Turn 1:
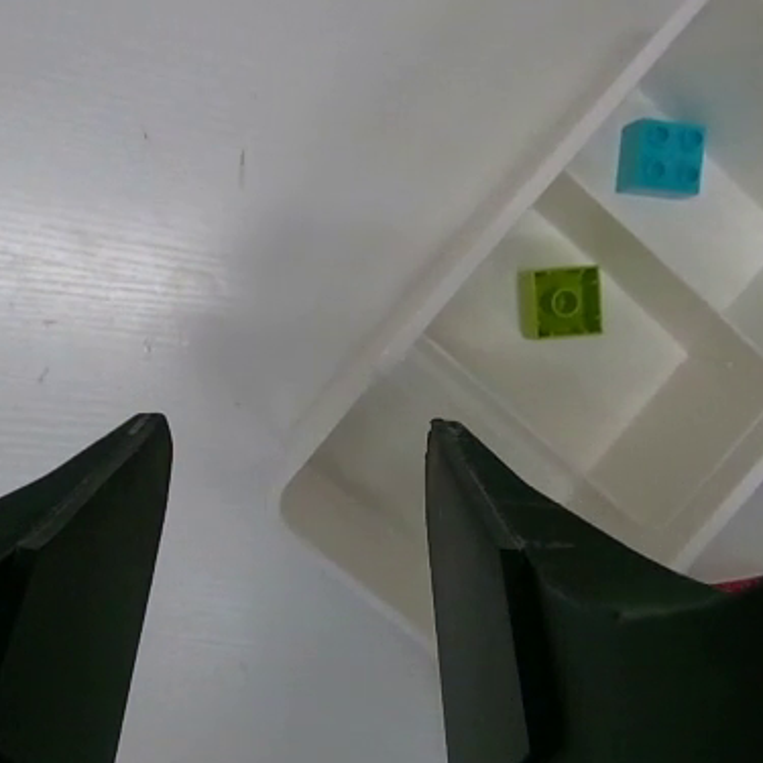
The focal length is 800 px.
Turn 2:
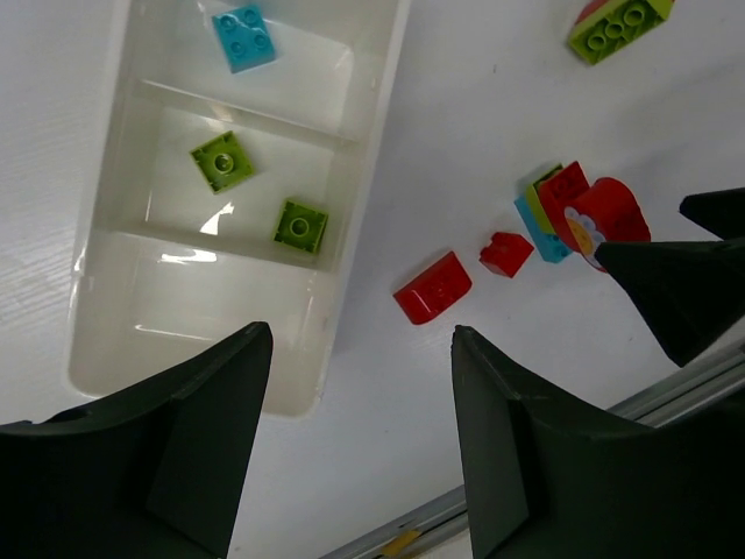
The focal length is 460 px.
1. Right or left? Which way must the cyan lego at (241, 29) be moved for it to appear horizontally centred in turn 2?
Right
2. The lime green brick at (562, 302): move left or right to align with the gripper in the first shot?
Left
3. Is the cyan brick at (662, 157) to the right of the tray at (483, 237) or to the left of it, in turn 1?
Right
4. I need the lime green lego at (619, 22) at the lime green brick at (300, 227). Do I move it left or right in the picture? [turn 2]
Left
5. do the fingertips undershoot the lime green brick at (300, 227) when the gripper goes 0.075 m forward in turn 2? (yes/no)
Yes
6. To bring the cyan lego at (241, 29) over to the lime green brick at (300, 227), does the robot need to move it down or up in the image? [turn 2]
Down
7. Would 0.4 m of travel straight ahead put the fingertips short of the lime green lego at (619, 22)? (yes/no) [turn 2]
No
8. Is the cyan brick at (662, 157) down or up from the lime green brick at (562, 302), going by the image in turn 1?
Up
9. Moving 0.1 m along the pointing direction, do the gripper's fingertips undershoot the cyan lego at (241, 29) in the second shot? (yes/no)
Yes
